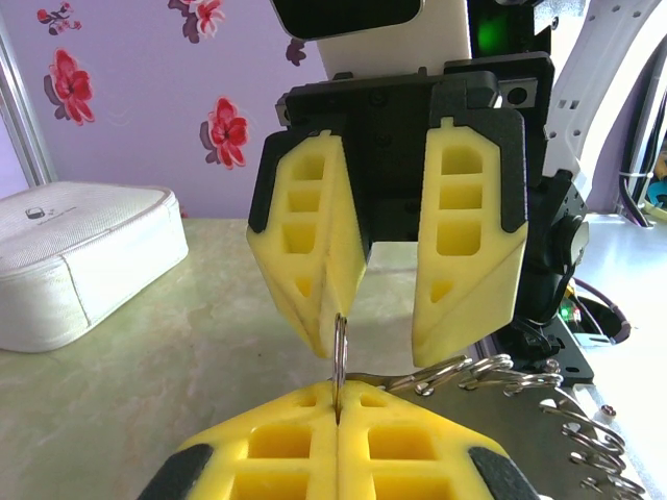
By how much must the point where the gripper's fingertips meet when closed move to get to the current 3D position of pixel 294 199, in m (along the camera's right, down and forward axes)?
(-0.013, -0.045, 0.028)

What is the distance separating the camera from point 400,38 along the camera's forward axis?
13.4cm

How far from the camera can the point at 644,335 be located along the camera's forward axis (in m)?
0.397

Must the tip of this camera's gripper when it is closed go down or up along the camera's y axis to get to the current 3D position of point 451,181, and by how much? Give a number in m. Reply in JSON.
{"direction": "up", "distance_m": 0.048}

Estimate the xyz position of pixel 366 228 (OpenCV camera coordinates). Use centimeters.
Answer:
(1.3, -0.8, 16.6)

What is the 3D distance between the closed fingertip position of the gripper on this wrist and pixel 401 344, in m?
0.316

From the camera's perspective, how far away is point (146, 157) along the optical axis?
2.418 feet

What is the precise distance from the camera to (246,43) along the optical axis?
63.9 cm

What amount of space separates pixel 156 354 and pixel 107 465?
119mm

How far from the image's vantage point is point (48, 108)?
71.5cm

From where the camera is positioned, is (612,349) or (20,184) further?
(20,184)

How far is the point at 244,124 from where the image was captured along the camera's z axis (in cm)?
69.3

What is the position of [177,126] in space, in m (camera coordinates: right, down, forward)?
(-0.270, -0.214, 0.707)

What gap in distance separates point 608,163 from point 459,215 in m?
0.683

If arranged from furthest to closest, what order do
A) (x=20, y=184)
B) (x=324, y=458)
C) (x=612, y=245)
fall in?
(x=20, y=184) → (x=612, y=245) → (x=324, y=458)

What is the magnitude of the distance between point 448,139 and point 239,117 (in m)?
0.634

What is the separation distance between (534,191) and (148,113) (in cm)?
63.4

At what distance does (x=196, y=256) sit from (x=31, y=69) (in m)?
0.460

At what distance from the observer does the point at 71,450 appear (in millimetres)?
301

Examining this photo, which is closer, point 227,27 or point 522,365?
point 522,365

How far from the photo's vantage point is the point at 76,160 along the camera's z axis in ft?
2.472

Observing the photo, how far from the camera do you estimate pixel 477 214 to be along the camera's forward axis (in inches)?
4.04

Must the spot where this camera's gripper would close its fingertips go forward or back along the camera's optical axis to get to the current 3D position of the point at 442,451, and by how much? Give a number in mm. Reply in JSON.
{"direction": "back", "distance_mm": 32}

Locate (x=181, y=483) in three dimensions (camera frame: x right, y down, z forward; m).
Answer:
(-0.021, 0.032, 0.056)

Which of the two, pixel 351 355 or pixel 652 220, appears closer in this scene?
pixel 351 355

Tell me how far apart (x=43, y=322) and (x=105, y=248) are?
9.3 centimetres

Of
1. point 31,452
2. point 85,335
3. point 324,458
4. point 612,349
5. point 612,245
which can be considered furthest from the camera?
point 612,245
